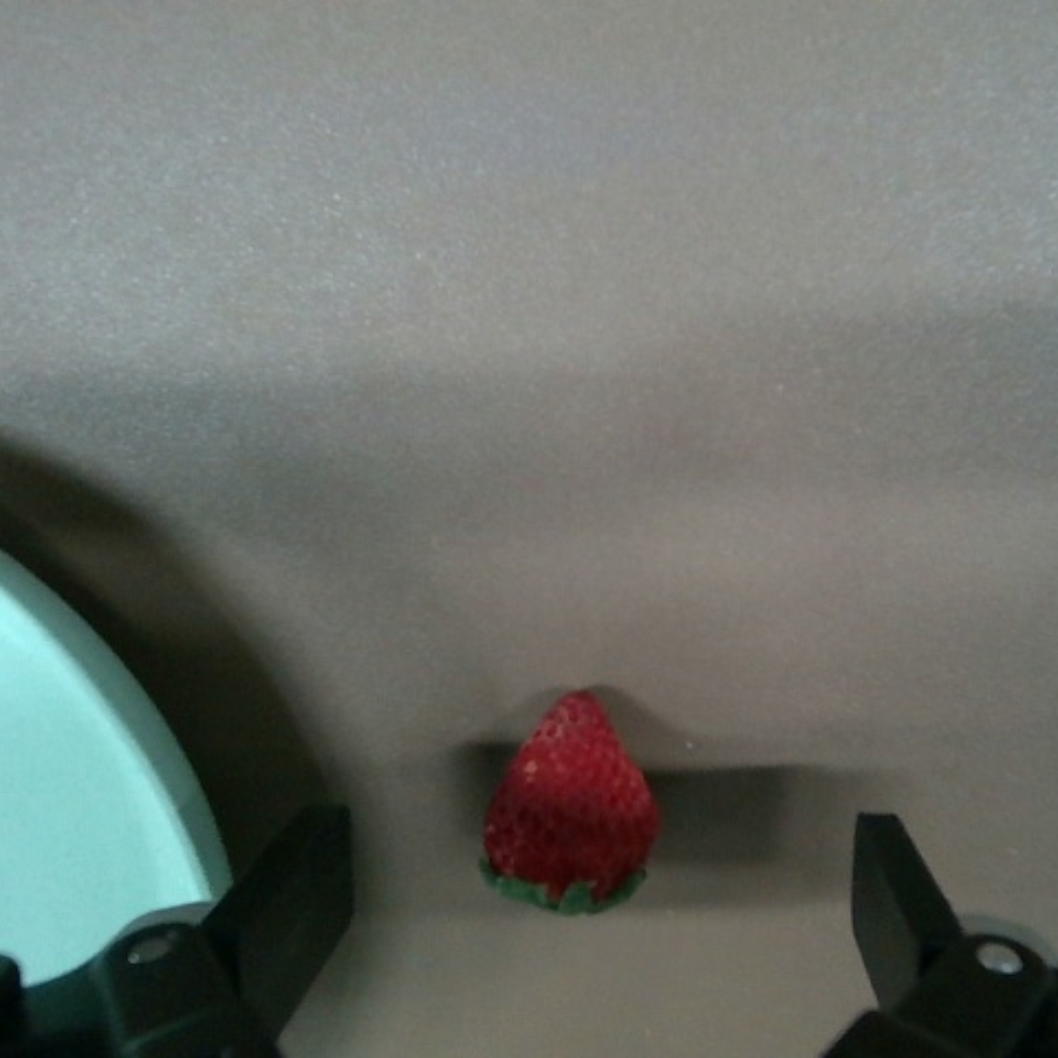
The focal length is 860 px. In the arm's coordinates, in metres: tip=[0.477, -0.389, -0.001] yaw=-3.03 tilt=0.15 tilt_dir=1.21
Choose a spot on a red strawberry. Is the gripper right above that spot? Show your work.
Red strawberry: pixel (571, 807)
Where the gripper would land: (603, 861)
Error right in the picture ~ -0.003 m
Error up in the picture ~ 0.019 m
Picture right, in the arm's axes = (cos(yaw), sin(yaw)) = (cos(-3.03), sin(-3.03)) = (-0.994, -0.111)
Picture up, in the arm's axes = (-sin(yaw), cos(yaw)) = (0.111, -0.994)
Move = error right * picture right + error up * picture up = -0.003 * (-0.994, -0.111) + 0.019 * (0.111, -0.994) = (0.005, -0.019) m
Goal = tip + move = (0.477, -0.389) + (0.005, -0.019) = (0.482, -0.408) m
Distance to move = sqrt(0.005**2 + (-0.019)**2) = 0.01965 m
Lined up (within 0.02 m)? 0.01965 < 0.02, so yes
